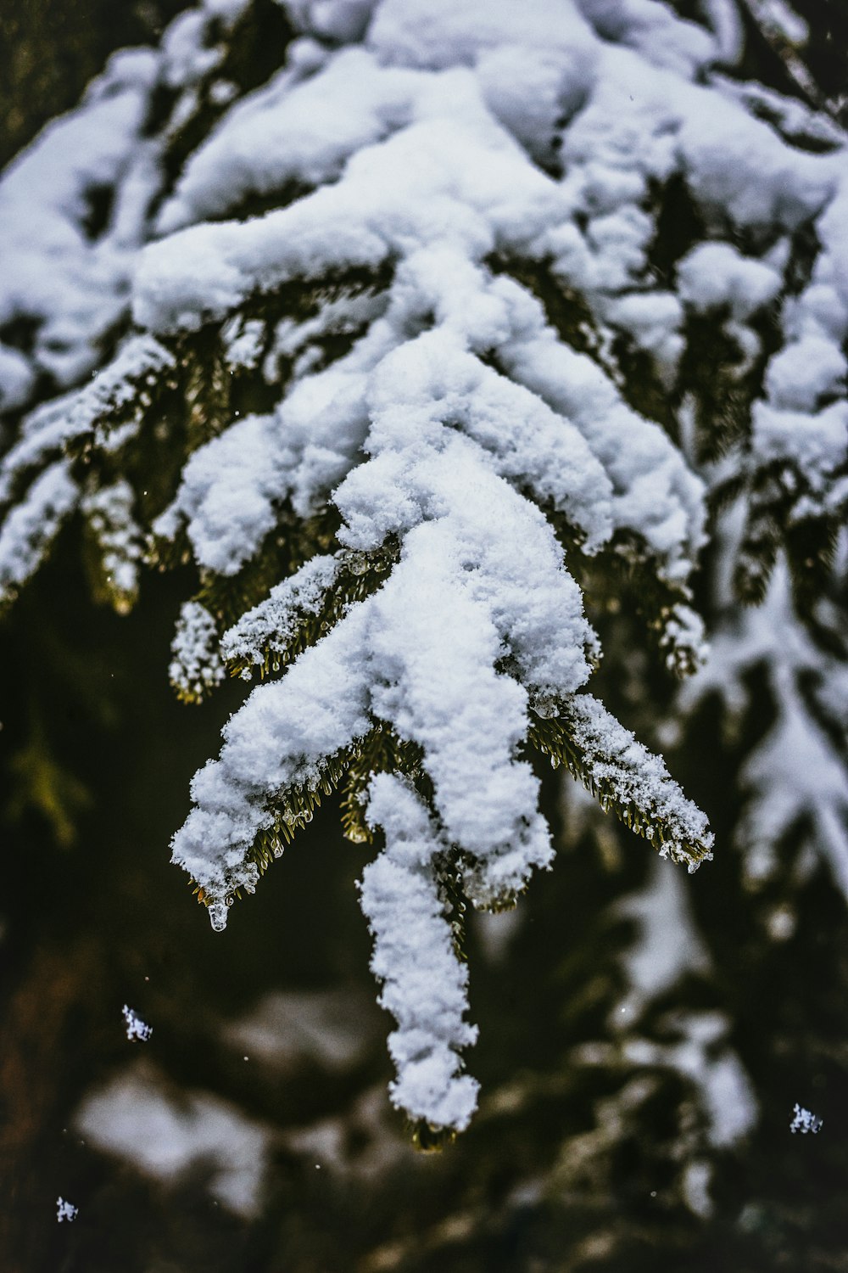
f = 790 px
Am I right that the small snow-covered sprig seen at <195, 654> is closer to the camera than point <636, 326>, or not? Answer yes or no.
yes
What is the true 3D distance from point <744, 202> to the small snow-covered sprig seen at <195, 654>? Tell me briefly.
Estimated: 27.4 cm.
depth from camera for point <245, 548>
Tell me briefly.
Looks like 23.2 cm.
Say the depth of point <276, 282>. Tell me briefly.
Maybe 24.4 cm.
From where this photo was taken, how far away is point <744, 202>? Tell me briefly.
That's 31.3 cm.
